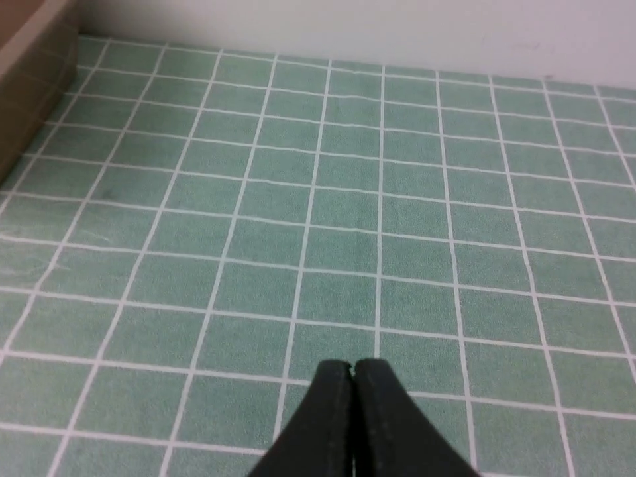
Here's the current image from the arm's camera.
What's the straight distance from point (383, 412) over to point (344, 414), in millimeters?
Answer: roughly 6 millimeters
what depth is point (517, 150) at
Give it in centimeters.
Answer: roughly 47.2 centimeters
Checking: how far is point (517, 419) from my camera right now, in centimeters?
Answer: roughly 30.4 centimeters
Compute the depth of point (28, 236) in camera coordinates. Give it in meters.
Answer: roughly 0.370 meters
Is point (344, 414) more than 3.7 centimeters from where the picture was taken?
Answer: yep
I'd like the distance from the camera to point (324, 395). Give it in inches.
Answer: roughly 3.8 inches
